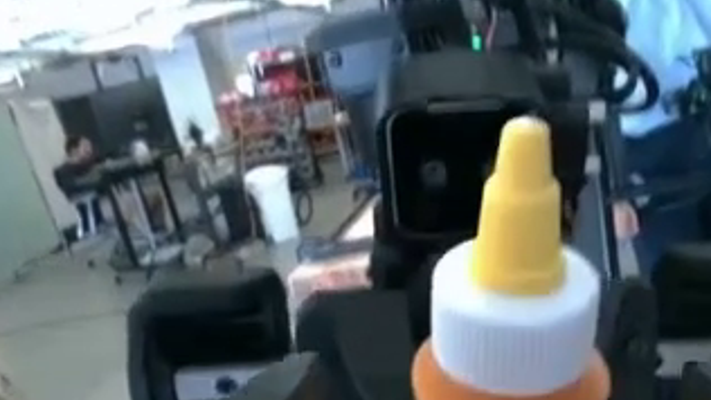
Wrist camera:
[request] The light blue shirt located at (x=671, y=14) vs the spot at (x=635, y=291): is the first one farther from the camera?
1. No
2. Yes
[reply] 2
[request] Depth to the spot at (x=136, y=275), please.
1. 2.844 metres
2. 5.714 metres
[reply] 2
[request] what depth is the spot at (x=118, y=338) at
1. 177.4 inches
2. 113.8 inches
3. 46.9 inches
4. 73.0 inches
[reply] 1
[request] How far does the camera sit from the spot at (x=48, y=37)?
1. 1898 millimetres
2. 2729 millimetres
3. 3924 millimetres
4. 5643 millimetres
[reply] 4
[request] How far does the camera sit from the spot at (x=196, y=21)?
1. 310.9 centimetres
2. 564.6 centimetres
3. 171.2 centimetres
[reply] 2
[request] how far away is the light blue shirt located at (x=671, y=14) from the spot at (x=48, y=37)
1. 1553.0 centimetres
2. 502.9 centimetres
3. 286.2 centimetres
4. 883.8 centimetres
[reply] 2
